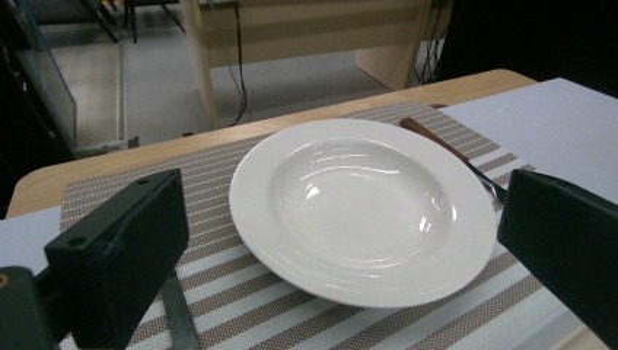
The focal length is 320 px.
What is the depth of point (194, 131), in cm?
167.7
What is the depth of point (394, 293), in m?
0.20
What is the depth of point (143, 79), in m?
2.15
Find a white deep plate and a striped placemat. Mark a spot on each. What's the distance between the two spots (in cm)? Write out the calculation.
White deep plate: pixel (362, 207), depth ~ 28.9 cm
Striped placemat: pixel (251, 311), depth ~ 21.6 cm
Offset across the image ~ 10.8 cm
Depth offset = 28.9 - 21.6 = 7.3 cm
Total distance = sqrt(offset across the image**2 + depth offset**2) = sqrt(10.8**2 + 7.3**2) = 13.0 cm
